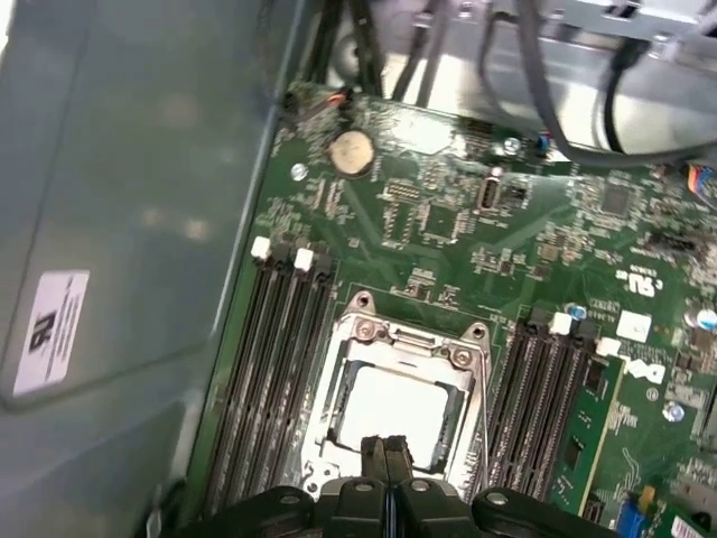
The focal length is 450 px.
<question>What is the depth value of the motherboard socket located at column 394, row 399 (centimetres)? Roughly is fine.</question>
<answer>20 cm.</answer>
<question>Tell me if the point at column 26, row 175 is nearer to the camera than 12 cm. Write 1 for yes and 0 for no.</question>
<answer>1</answer>
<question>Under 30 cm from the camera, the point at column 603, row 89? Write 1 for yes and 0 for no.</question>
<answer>1</answer>
